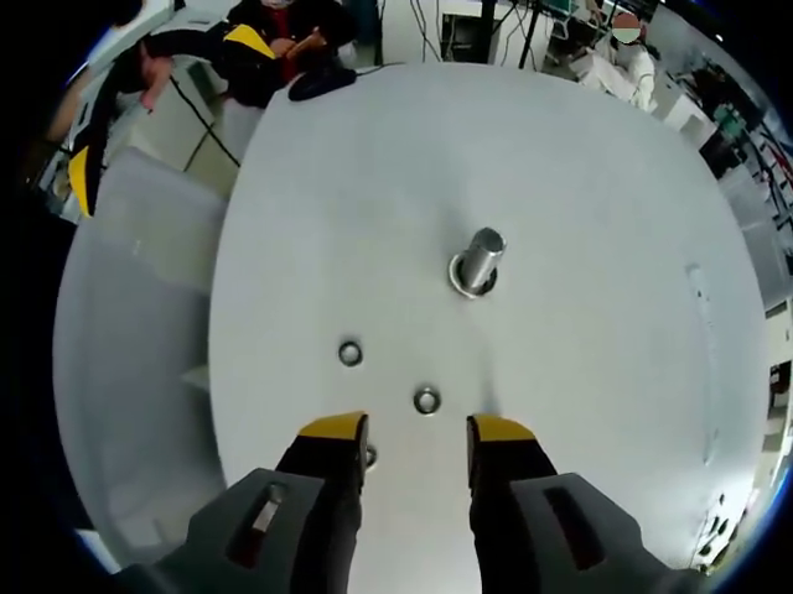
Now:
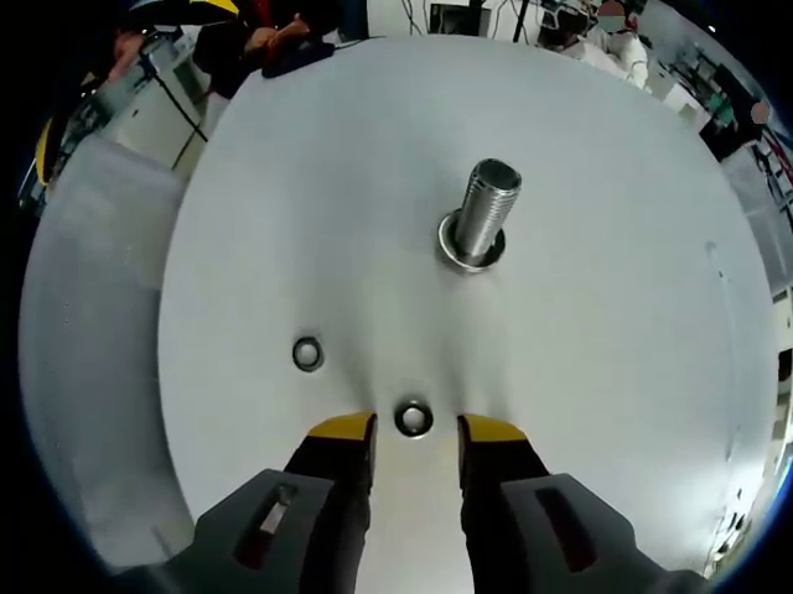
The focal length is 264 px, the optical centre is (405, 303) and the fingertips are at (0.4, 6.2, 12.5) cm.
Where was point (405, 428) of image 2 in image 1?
[421, 407]
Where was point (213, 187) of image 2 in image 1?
[254, 211]
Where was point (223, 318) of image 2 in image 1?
[274, 325]
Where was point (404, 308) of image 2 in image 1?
[422, 323]
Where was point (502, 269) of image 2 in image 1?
[495, 294]
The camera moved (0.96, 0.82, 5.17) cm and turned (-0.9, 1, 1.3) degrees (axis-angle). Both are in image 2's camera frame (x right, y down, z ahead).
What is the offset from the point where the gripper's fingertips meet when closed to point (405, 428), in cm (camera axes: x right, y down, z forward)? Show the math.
Match in image 1: (421, 407)
Lens distortion: small
Without the rotation = (421, 407) rotated by (0.9, -1, -1.3) degrees = (419, 402)
Parallax in y = 402 - 428 = -26 px
Pixels from centre = 402 - 303 = 99 px
Depth = (focal length × move down - pixels from centre × move ahead) / parallax = (264 × 0.82 - 99 × 5.17) / (-26) = (216.48 - 511.83) / (-26) = -295.35 / (-26) = 11.4 cm
Right of the camera ≈ 0.0 cm
Down from the camera ≈ 5.9 cm
Offset = (right, down, depth) - fingertips = (0.0, 5.9, 11.4) - (0.4, 6.2, 12.5) = (-0.4, -0.3, -1.1) cm
Between the fingers? yes
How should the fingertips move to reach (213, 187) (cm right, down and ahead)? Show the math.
Match in image 1: (254, 211)
Lens distortion: too large to triangulate
Estimated depth ≈ 17.1 cm
Right of the camera ≈ -17.1 cm
Down from the camera ≈ -10.4 cm
Offset = (right, down, depth) - fingertips = (-17.1, -10.4, 17.1) - (0.4, 6.2, 12.5) = (-17.5, -16.6, 4.6) cm
Between the fingers? no
